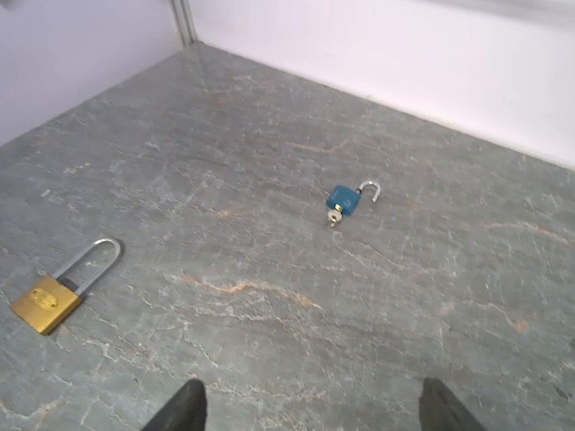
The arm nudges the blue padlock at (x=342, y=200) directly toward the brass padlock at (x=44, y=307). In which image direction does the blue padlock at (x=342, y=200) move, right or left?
Left
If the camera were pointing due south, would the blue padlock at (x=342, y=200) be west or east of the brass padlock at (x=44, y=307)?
West
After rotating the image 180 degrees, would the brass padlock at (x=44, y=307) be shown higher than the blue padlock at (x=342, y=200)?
Yes
